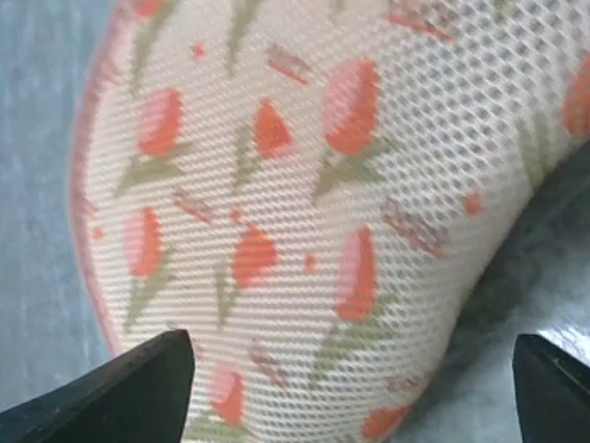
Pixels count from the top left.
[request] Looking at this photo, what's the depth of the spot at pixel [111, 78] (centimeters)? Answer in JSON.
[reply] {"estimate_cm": 26.4}
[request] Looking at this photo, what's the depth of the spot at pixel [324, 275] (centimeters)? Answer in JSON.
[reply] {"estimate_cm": 19.1}
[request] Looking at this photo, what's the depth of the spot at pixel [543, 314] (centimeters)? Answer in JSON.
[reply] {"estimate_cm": 18.1}
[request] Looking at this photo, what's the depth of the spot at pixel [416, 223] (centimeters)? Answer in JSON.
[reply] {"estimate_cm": 15.5}
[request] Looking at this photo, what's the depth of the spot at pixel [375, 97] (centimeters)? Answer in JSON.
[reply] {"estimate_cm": 16.0}
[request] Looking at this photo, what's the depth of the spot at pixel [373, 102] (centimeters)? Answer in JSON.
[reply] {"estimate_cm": 16.1}
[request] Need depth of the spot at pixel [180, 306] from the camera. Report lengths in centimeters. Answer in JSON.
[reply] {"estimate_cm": 25.2}
